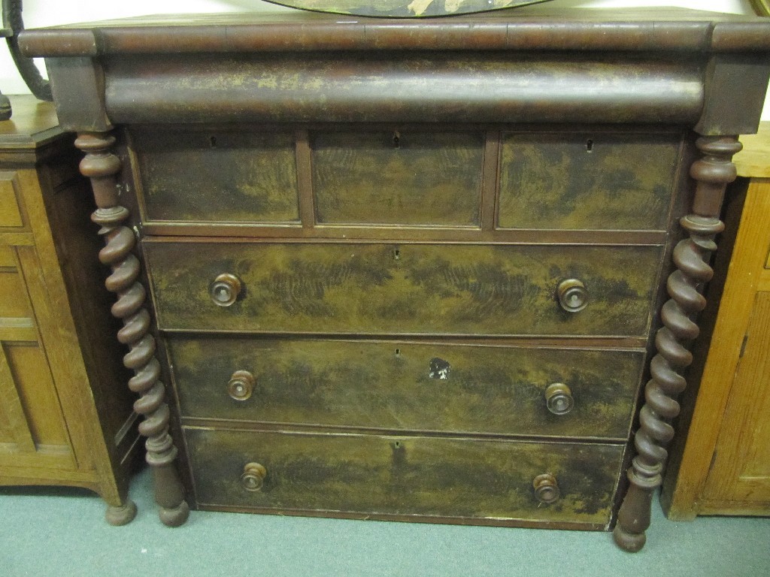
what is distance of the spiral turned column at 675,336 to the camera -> 164.2 cm
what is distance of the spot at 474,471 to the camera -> 185.0 cm
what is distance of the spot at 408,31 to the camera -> 143.2 cm
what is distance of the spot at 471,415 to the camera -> 178.7 cm
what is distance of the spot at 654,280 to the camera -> 163.1 cm
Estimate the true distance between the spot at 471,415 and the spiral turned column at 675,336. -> 44.8 cm
